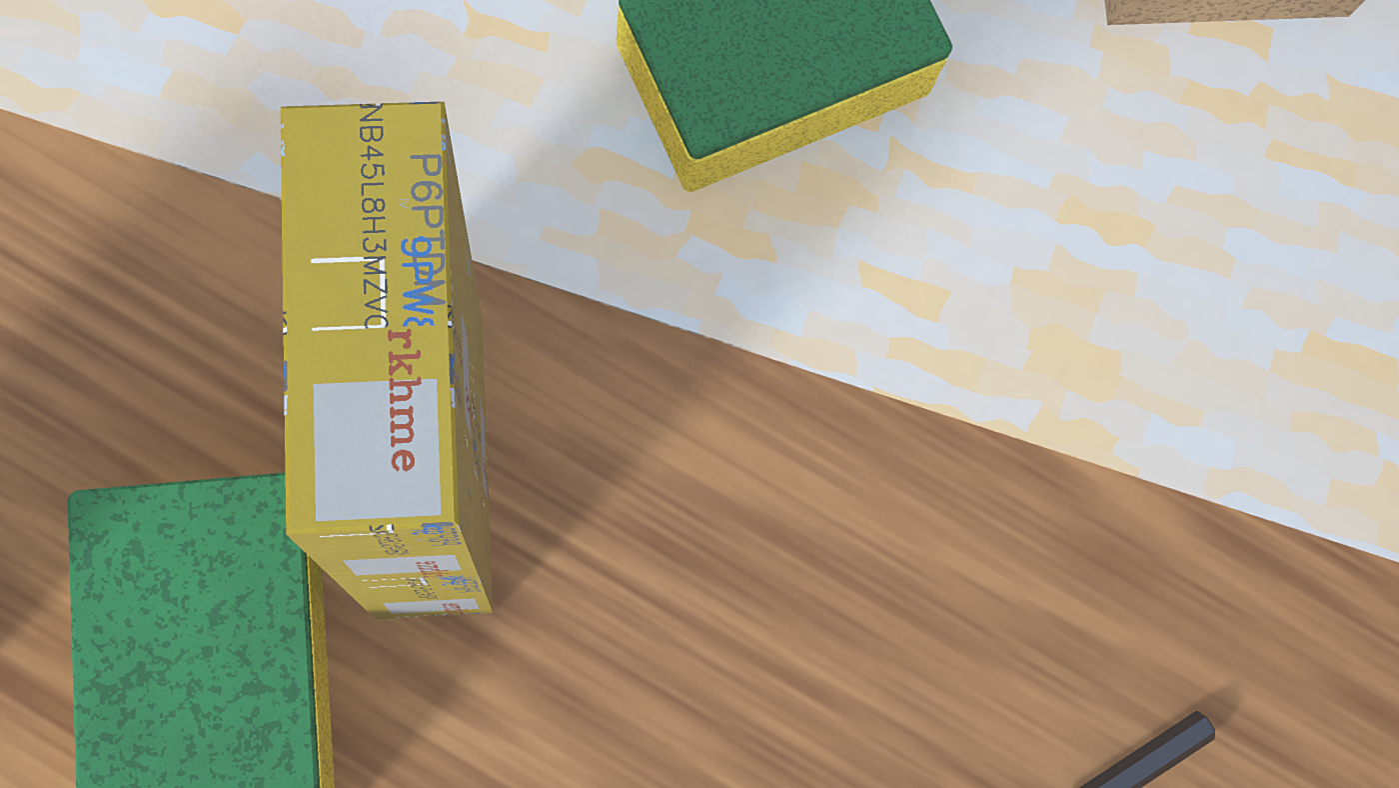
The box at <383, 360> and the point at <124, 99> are 24 centimetres apart.
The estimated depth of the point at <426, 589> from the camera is 48 centimetres.
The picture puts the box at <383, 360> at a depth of 38 centimetres.
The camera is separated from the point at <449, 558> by 42 centimetres.
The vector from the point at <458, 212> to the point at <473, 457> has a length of 6 centimetres.
